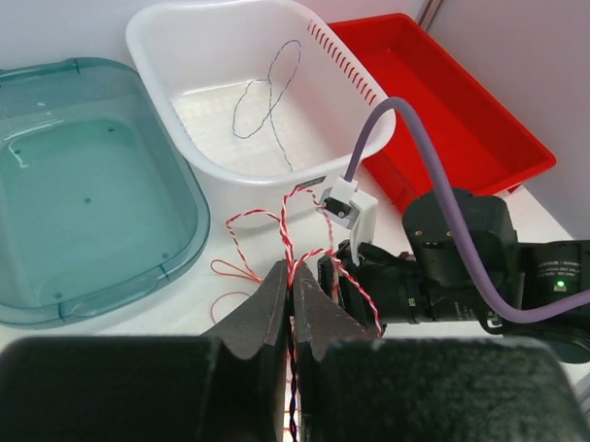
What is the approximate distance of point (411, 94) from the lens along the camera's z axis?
2.527 ft

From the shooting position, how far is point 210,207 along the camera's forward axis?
0.48 m

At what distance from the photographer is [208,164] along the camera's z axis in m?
0.40

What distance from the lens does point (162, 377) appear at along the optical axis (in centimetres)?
3.1

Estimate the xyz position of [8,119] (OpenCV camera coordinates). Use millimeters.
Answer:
(-397, -140, 523)

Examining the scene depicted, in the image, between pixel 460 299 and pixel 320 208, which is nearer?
pixel 460 299

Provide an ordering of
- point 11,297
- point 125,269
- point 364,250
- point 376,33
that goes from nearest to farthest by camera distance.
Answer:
point 364,250
point 11,297
point 125,269
point 376,33

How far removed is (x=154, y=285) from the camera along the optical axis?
0.39 metres

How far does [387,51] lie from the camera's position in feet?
2.73

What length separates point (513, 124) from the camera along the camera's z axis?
0.67m

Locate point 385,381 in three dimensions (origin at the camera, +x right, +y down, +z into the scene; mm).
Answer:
(7, 13, 30)

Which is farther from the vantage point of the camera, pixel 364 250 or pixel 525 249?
pixel 364 250

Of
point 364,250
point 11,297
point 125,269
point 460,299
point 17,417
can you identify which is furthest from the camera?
point 125,269

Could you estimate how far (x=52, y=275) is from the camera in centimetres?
45.1

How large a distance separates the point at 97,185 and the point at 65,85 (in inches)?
6.07

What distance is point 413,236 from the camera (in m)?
0.27

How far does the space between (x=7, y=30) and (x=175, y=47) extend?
206mm

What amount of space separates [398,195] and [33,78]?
542 mm

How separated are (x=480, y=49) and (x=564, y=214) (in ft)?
1.18

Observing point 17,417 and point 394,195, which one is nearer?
point 17,417

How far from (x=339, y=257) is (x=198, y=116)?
396 millimetres

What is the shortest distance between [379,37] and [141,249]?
0.64 metres

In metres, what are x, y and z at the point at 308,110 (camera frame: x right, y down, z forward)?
(0.023, -0.187, 0.647)
